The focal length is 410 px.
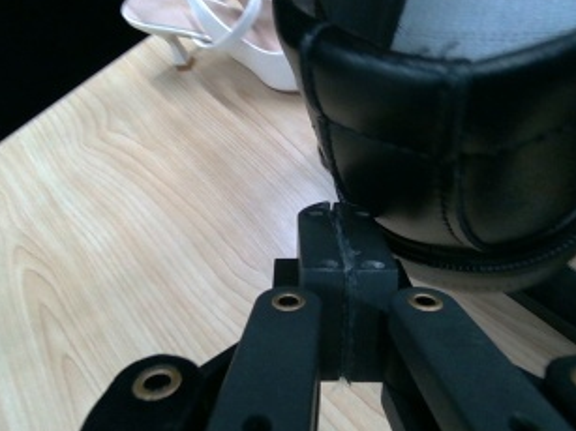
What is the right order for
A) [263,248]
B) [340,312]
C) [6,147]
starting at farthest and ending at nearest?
[6,147], [263,248], [340,312]

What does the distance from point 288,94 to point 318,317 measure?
0.30 meters

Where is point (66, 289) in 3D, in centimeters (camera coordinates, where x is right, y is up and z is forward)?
(-15.9, -5.3, 29.6)

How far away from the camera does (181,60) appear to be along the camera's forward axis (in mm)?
392

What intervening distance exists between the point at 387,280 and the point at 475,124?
0.03 m

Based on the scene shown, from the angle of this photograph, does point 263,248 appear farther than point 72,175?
No

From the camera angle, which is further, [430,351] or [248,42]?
[248,42]

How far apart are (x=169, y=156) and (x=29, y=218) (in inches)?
5.11

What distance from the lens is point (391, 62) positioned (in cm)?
6.3

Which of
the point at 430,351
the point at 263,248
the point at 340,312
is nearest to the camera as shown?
the point at 430,351

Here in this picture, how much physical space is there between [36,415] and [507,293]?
0.29 metres

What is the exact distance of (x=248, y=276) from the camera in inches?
10.36

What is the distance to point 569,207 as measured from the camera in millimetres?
109

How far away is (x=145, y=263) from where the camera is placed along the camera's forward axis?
29.0cm

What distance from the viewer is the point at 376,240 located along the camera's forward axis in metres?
0.09

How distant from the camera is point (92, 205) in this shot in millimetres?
335

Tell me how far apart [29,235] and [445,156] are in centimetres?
35.7

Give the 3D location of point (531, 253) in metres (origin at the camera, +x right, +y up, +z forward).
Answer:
(0.072, -0.011, 0.119)

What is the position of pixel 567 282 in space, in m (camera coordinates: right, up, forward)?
(0.141, -0.034, 0.200)

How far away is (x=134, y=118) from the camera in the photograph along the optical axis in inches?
14.89

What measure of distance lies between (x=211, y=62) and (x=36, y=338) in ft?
0.90

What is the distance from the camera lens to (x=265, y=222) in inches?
11.08

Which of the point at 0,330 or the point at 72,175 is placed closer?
the point at 0,330
